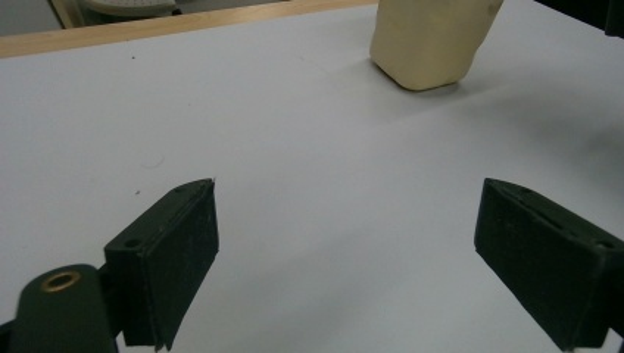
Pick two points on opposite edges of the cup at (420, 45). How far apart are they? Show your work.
Physical size ≈ 9.8 cm
Edge pixels: (371, 45), (480, 45)
Apparent size = 480 - 371 = 109 px
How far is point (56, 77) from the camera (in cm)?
27.7
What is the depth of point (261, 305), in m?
0.163
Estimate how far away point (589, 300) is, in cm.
6.3
